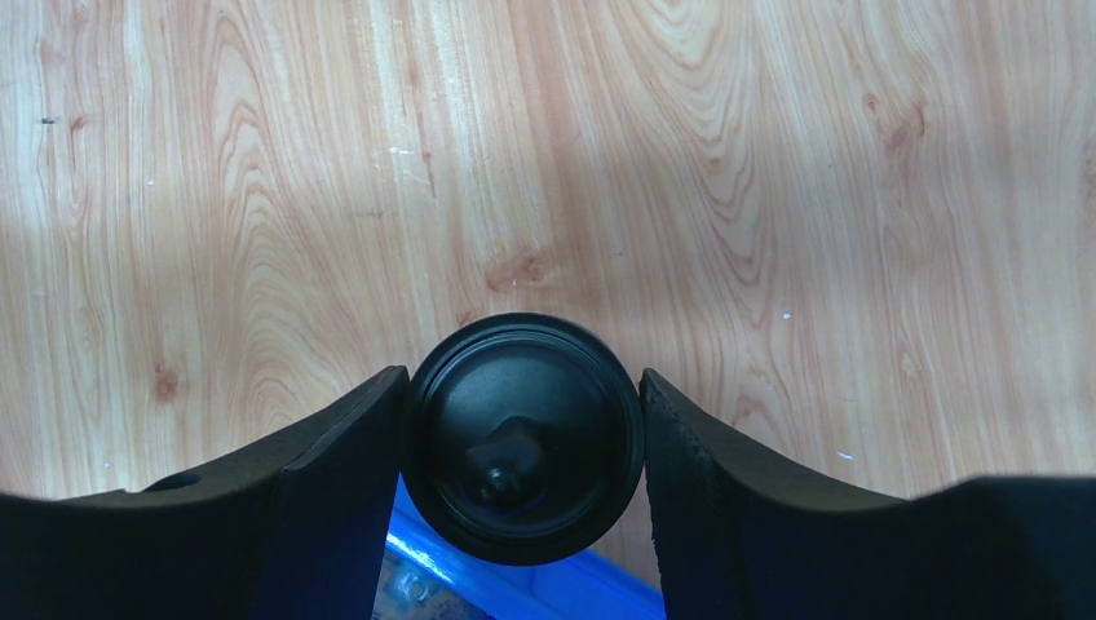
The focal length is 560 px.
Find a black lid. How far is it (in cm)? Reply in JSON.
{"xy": [522, 419], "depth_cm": 12.5}
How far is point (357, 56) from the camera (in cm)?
25.7
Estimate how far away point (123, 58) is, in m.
0.262
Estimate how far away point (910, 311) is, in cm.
23.8
